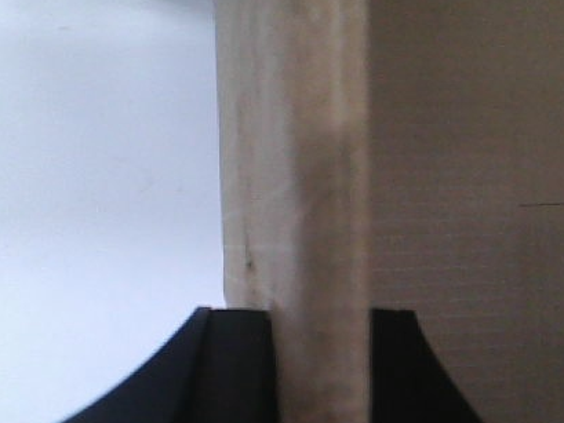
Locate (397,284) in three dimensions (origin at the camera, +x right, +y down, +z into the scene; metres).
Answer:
(0.055, 0.035, 0.324)

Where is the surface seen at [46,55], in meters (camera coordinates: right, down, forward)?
(-0.201, -0.133, 0.583)

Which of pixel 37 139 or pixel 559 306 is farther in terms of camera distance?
pixel 37 139

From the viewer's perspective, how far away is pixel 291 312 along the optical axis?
3.66 inches

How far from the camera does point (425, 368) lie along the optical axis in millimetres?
95

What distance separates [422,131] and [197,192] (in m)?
0.278

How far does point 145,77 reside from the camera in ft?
1.946

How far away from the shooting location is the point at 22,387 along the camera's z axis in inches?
19.05

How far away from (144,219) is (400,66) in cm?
29.8

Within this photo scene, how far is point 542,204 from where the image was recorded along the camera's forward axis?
1.106 ft

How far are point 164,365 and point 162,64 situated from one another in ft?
1.763

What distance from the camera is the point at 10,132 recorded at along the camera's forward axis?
0.564 m

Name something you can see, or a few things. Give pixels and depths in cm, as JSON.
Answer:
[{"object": "box", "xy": [293, 153], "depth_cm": 9.1}]

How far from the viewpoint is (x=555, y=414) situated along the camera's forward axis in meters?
0.333

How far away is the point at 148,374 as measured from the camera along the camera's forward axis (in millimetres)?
91

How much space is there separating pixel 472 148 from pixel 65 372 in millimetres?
331

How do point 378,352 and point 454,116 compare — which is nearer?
point 378,352

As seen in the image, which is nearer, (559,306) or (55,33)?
(559,306)
